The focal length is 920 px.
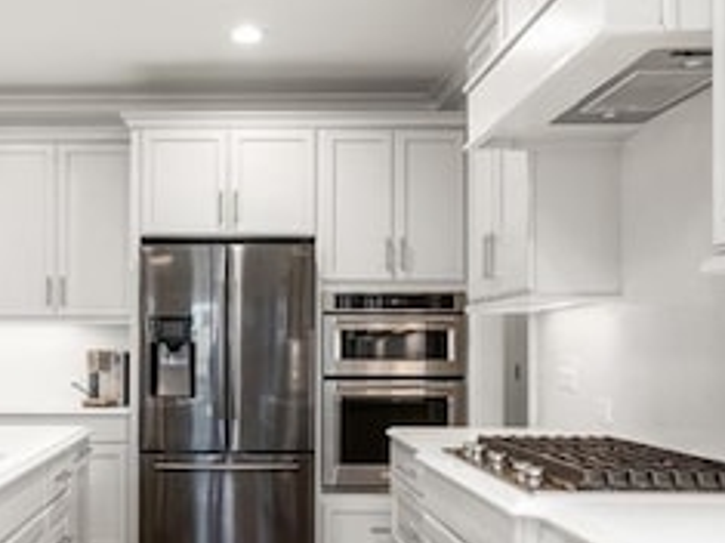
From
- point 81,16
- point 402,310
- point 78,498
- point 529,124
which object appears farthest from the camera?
point 402,310

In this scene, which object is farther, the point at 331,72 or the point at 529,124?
the point at 331,72

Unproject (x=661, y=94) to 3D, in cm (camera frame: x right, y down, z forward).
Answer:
(73, -44, 252)

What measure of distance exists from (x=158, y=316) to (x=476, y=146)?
7.70 ft

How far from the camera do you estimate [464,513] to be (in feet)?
7.94

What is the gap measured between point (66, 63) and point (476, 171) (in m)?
2.45

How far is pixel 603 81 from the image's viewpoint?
2352mm

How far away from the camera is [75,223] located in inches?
203

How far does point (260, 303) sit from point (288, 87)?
1416mm

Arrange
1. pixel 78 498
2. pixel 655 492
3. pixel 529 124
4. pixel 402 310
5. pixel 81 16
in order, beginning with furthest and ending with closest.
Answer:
1. pixel 402 310
2. pixel 81 16
3. pixel 78 498
4. pixel 529 124
5. pixel 655 492

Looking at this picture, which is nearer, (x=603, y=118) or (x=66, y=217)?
(x=603, y=118)

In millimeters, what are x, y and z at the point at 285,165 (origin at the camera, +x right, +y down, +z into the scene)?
(-444, -565, 5031)

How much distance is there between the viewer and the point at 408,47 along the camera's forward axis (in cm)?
487

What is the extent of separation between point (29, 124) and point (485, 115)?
3.62 meters

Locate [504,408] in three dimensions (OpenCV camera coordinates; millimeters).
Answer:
(676, 698, 4748)

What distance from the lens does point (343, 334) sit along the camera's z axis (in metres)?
4.92

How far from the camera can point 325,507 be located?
484 centimetres

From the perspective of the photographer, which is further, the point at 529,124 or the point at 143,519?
the point at 143,519

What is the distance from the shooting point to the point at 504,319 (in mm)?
4812

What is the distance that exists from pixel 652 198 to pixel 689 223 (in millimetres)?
244

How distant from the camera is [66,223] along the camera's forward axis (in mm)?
5153

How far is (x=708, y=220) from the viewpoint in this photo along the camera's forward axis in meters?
2.53

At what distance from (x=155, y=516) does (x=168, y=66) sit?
7.99 feet
